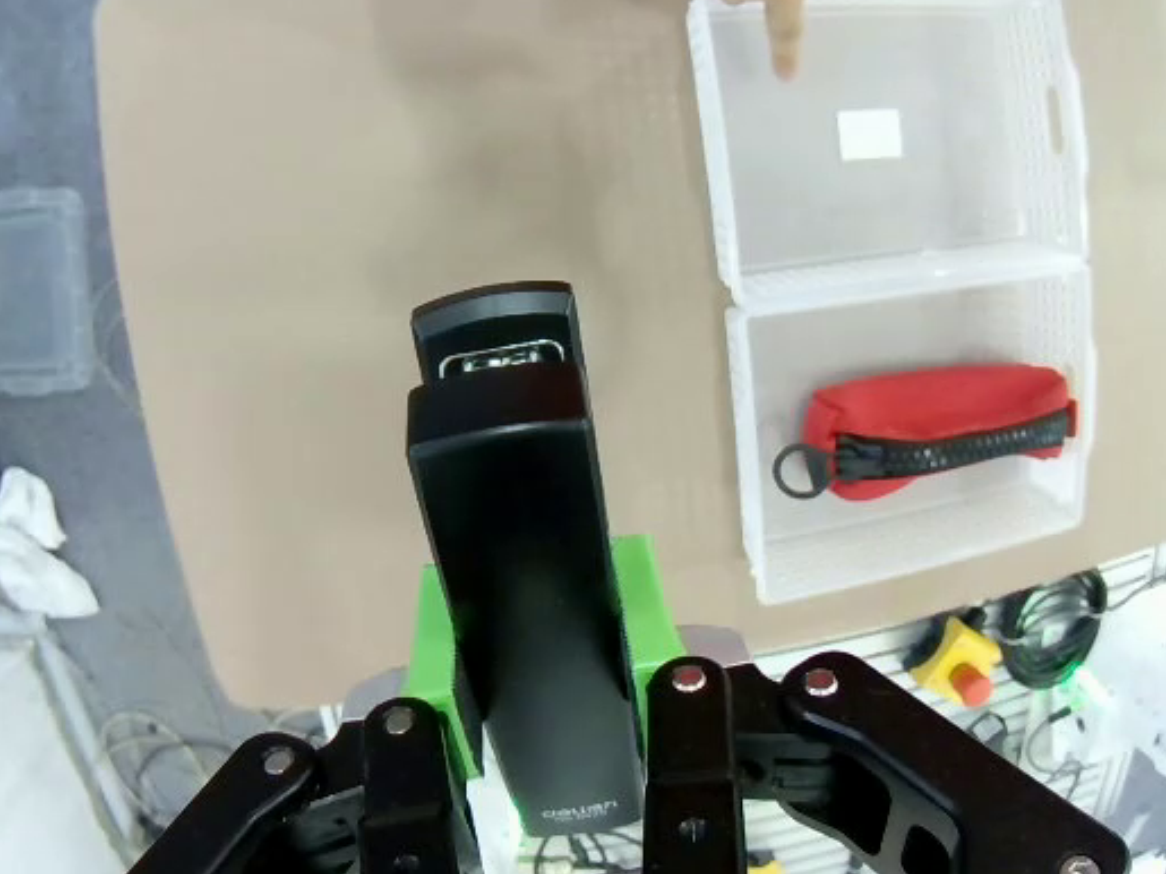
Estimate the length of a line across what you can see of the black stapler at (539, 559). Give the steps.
Actual span ≈ 2.6 cm
Edges: (438, 575), (610, 548)
Span in the image = √((610 − 438)² + (575 − 548)²) = 174 px
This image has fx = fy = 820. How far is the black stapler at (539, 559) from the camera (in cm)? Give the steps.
Distance from the camera = focal length × actual span / span in the image = 820 × 2.6 / 174 = 12.3 cm
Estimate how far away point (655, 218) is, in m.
0.56
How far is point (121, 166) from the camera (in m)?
0.49
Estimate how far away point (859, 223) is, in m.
0.59
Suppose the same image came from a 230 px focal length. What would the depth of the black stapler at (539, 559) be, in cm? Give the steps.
Distance from the camera = focal length × actual span / span in the image = 230 × 2.6 / 174 = 3.4 cm
